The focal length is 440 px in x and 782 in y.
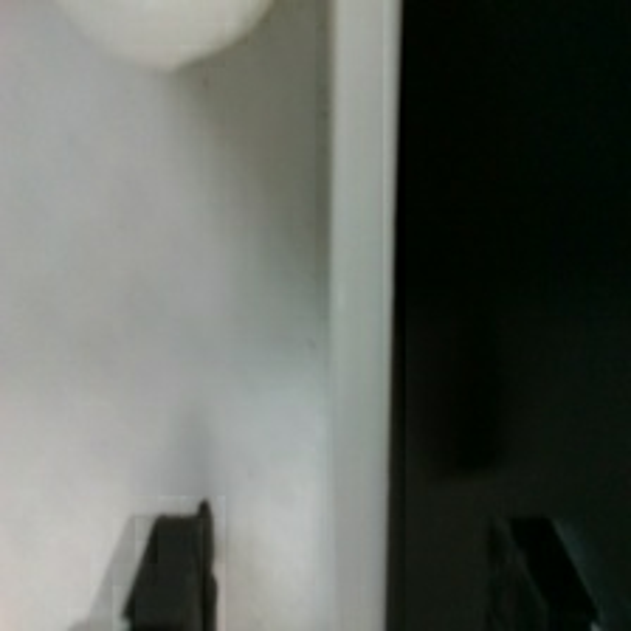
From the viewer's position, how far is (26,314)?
0.081 m

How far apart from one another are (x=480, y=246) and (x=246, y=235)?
42 millimetres

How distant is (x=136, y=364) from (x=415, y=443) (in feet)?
0.175

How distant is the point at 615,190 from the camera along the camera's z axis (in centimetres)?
8.5

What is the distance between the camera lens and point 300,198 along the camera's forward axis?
0.263 ft

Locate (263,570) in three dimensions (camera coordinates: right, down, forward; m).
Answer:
(-0.012, 0.031, 0.094)

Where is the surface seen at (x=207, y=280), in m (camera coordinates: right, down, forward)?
(-0.021, -0.003, 0.082)

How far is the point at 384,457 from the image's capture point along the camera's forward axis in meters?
0.085

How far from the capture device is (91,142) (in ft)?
0.250

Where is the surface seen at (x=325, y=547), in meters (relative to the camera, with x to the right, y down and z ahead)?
(0.001, 0.027, 0.091)

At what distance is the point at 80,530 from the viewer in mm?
90

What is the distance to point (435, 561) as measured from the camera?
8.9 centimetres

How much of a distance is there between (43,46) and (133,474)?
0.151 feet

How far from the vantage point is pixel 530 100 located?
0.265ft

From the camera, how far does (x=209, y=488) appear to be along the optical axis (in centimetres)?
9.0

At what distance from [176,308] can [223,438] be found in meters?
0.017

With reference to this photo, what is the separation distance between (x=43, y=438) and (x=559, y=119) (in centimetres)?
10.3

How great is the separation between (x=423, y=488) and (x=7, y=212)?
0.264 ft
